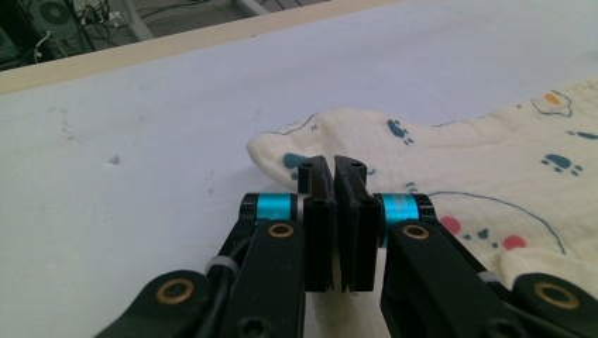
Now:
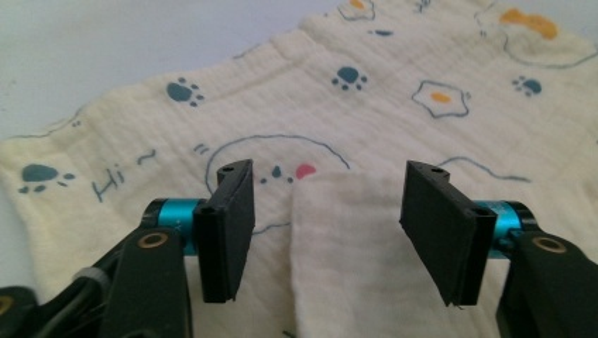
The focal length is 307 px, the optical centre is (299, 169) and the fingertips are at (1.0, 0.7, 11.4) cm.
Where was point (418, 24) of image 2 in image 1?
out of view
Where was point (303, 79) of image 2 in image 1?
[507, 154]
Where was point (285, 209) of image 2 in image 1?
[493, 268]
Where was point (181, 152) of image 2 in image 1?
[395, 183]
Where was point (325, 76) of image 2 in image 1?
[532, 157]
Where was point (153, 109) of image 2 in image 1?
[377, 132]
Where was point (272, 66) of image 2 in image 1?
[474, 139]
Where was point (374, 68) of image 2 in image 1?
[587, 161]
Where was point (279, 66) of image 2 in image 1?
[480, 140]
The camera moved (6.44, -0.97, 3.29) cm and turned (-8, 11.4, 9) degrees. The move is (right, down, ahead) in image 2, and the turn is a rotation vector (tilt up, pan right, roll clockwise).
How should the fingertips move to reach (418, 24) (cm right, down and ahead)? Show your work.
Same point in image 1: out of view, so can't triangulate
Depth by eye ≈ 19.6 cm
Right of the camera = (x - centre x) × depth / focal length = (418 - 299) × 19.6 / 307 = 7.6 cm
Down from the camera = (y - centre y) × depth / focal length = (24 - 169) × 19.6 / 307 = -9.3 cm
Offset = (right, down, depth) - fingertips = (7.6, -9.3, 19.6) - (1.0, 0.7, 11.4) = (6.6, -10.0, 8.2) cm
Is that point where the fingertips would close? no
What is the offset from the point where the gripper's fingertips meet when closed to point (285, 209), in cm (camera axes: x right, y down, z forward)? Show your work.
Same point in image 1: (493, 268)
Lens distortion: small
With the camera's turn undone = (493, 268) rotated by (8, -11.4, -9) degrees = (421, 192)
Disparity in x = 421 - 285 = 136 px
Pixels from centre = 421 - 299 = 122 px
Depth = (focal length × move right - pixels from centre × move ahead) / disparity = (307 × 6.44 - 122 × 3.29) / 136 = (1977.08 - 401.38) / 136 = 1575.7 / 136 = 11.6 cm
Right of the camera = (x - centre x) × depth / focal length = (285 - 299) × 11.6 / 307 = -0.5 cm
Down from the camera = (y - centre y) × depth / focal length = (209 - 169) × 11.6 / 307 = 1.5 cm
Offset = (right, down, depth) - fingertips = (-0.5, 1.5, 11.6) - (1.0, 0.7, 11.4) = (-1.5, 0.8, 0.2) cm
Is that point where the fingertips would close? yes
